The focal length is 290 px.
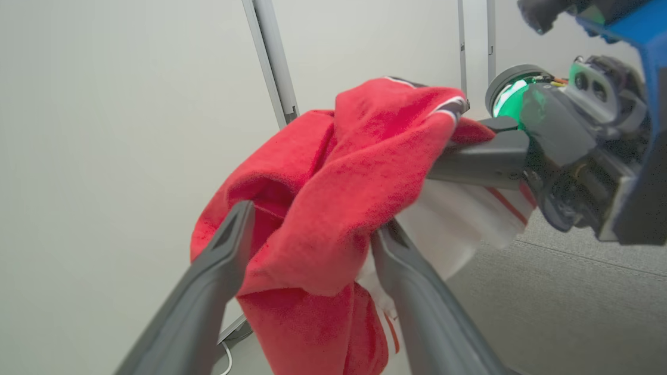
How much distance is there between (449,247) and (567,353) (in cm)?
34.3

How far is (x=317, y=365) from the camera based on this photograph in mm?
134

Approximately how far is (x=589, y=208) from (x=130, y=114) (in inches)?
23.60

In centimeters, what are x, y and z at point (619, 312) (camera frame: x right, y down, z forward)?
(30.9, 13.5, 31.6)

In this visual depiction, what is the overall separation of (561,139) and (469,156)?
3.7cm

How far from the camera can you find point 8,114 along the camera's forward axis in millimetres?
371

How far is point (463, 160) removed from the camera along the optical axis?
0.491 feet

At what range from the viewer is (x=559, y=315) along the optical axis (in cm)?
36.0

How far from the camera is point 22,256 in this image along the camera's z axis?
40.2cm

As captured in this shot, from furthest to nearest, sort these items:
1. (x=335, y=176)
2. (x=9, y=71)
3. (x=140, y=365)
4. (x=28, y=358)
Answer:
(x=28, y=358) > (x=9, y=71) > (x=335, y=176) > (x=140, y=365)

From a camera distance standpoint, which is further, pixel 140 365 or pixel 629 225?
pixel 629 225

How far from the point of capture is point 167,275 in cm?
57.2

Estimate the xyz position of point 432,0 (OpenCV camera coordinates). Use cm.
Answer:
(38.1, -72.1, 112.9)

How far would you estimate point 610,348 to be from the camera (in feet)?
1.078

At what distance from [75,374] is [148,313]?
0.479 ft

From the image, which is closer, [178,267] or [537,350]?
[537,350]

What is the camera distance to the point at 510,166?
14.5cm

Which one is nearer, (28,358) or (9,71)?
(9,71)

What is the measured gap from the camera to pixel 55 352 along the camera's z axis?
0.446 m

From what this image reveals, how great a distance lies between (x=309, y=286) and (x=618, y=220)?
121mm

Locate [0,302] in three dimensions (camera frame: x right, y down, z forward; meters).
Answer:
(-0.500, 0.174, 0.387)

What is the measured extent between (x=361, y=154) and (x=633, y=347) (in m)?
0.426

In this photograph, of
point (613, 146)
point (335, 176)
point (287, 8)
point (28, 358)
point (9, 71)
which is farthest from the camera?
point (287, 8)
